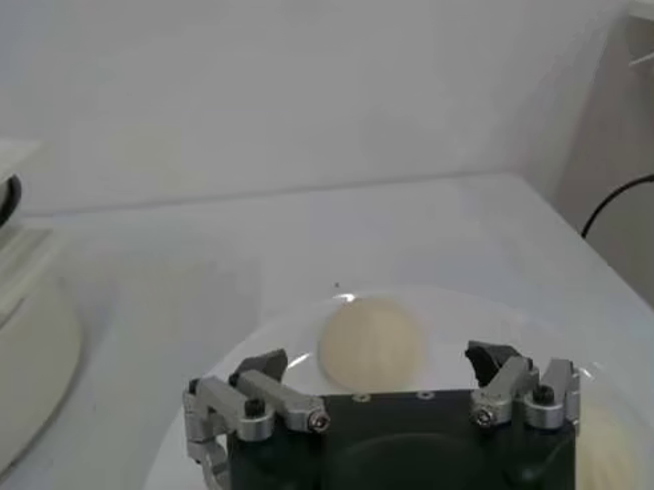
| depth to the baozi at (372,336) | 15 inches |
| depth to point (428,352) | 14 inches |
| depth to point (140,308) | 18 inches |
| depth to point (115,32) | 21 inches |
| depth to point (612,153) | 26 inches |
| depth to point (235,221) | 23 inches |
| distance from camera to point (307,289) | 18 inches |
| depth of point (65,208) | 25 inches |
